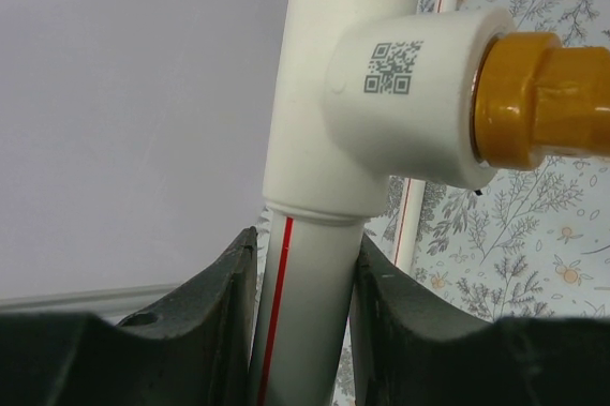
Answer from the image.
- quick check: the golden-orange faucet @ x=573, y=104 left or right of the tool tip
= right
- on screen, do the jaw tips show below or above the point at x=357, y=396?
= above
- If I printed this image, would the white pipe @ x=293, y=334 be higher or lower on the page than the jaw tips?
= lower
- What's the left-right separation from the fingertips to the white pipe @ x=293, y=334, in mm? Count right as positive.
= -3
